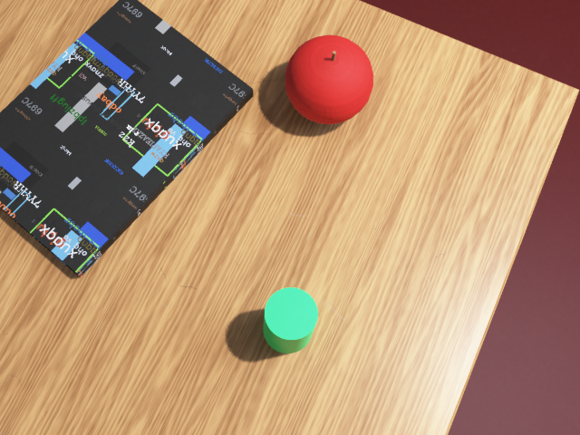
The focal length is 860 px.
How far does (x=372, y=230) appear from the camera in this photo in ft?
2.129

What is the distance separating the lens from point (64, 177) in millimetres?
638

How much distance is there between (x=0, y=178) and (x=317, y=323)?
0.260 metres

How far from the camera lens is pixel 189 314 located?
62.1 centimetres

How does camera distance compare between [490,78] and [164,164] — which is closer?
[164,164]

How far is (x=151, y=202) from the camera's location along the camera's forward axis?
2.122 ft

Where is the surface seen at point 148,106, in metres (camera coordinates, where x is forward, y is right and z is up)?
(0.660, -0.110, 0.086)

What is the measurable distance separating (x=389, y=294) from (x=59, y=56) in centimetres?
31.6

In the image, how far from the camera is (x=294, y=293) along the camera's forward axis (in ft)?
1.895

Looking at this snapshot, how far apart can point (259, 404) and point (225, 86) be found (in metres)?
0.245

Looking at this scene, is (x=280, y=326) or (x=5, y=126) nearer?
(x=280, y=326)

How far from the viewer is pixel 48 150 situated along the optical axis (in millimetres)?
644

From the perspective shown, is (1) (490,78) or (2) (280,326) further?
(1) (490,78)

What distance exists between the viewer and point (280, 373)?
0.610 meters

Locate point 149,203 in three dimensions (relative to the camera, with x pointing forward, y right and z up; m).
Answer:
(0.643, -0.106, 0.011)

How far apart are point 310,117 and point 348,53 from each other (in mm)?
55

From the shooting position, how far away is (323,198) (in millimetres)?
655
